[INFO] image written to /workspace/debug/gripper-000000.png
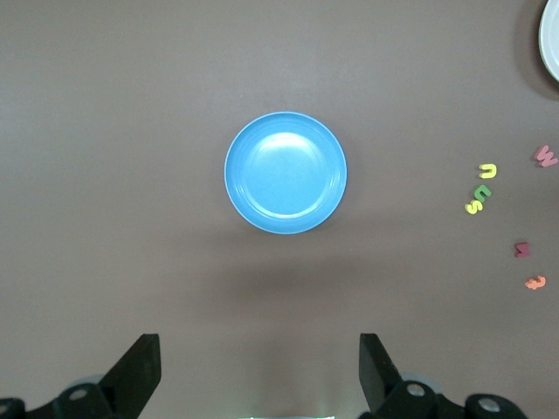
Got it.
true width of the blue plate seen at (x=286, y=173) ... 199 mm
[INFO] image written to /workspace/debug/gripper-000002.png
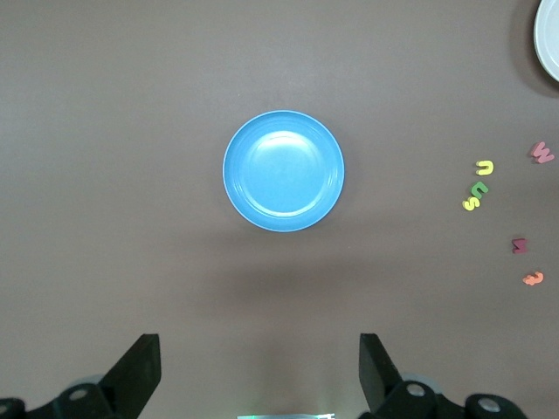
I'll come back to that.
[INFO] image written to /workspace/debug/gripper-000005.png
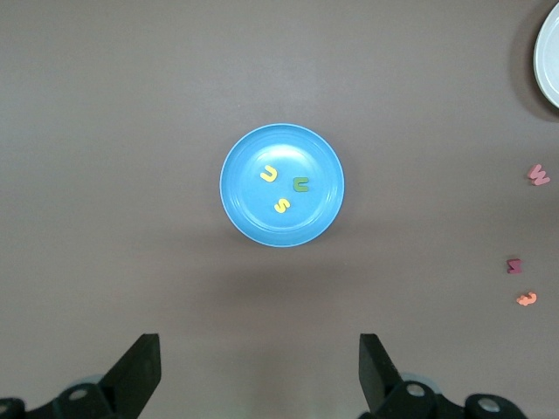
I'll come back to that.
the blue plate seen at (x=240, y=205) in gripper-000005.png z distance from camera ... 557 mm
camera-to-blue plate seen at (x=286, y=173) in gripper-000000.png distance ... 565 mm
